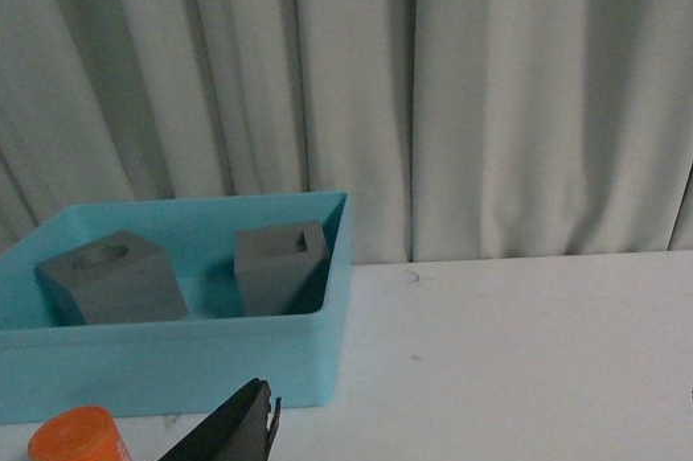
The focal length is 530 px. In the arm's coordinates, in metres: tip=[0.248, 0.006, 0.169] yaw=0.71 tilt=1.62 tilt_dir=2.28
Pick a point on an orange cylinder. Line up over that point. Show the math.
Orange cylinder: pixel (80, 453)
Spot straight below the gripper: below the picture
Gap right in the picture ~ -0.221 m
Gap up in the picture ~ 0.151 m
Picture right, in the arm's axes = (cos(yaw), sin(yaw)) = (cos(0.71), sin(0.71)) = (0.758, 0.652)
Picture up, in the arm's axes = (-sin(yaw), cos(yaw)) = (-0.652, 0.758)
Move = gap right * picture right + gap up * picture up = -0.221 * (0.758, 0.652) + 0.151 * (-0.652, 0.758) = (-0.266, -0.030) m
Goal = tip + move = (0.248, 0.006) + (-0.266, -0.030) = (-0.018, -0.024) m
Distance to move = sqrt((-0.266)**2 + (-0.030)**2) = 0.268 m
Already lined up (within 0.02 m)? 0.268 >= 0.02, so no
